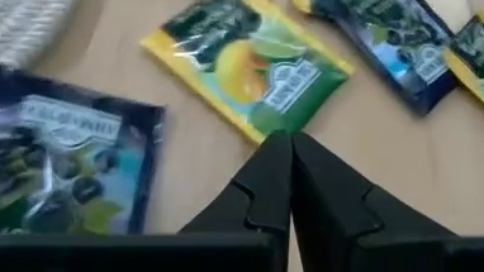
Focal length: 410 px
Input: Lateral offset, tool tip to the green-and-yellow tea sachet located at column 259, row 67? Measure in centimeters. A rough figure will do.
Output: Left: 1 cm
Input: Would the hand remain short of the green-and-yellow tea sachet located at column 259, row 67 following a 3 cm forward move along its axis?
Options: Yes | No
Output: Yes
